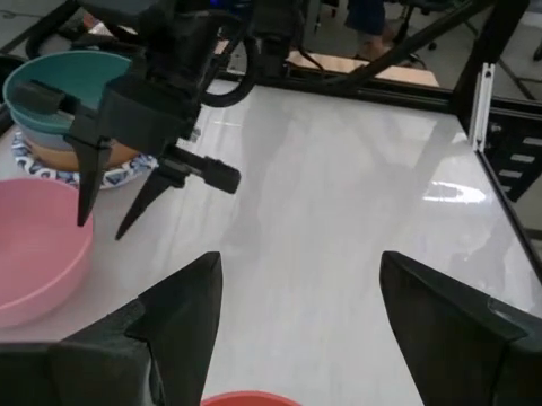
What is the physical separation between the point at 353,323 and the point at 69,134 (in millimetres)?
317

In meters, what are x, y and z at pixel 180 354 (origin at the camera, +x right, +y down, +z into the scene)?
(-0.018, 0.030, 0.071)

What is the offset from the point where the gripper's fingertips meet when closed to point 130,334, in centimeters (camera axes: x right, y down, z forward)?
(-3.3, 0.2, -4.9)

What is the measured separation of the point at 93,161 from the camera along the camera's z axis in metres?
0.289

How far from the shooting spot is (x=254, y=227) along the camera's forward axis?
1.495 feet

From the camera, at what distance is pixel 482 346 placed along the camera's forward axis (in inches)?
2.47

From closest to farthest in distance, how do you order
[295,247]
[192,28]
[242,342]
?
[192,28] → [242,342] → [295,247]

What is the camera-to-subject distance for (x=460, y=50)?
3123 mm

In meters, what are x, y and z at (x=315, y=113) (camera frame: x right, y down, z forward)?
(0.081, -0.163, 0.666)

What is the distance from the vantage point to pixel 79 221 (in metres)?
0.314

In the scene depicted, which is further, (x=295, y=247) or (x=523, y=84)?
(x=523, y=84)

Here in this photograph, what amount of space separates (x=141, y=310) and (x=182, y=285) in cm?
1.3

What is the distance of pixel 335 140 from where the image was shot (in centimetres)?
61.3

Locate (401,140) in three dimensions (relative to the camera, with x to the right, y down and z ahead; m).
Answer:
(0.227, -0.109, 0.638)

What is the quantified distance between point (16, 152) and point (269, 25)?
42.4 centimetres

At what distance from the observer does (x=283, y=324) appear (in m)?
0.369

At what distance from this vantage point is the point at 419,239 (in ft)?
1.561

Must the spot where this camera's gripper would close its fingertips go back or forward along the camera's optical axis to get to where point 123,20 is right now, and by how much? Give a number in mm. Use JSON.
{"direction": "forward", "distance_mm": 131}

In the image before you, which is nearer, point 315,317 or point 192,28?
point 192,28

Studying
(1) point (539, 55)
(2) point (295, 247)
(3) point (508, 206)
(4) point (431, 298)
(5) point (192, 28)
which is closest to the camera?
(4) point (431, 298)

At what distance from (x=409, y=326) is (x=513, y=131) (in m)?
0.807

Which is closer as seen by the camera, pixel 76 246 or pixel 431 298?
pixel 431 298

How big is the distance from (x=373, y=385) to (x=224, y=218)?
0.248 meters

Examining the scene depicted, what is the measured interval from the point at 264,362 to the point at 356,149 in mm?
383

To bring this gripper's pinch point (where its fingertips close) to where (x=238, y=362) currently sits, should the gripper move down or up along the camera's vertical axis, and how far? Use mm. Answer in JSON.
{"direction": "down", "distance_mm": 127}

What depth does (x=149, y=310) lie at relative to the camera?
0.226ft

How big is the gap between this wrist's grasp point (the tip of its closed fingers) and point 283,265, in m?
0.315
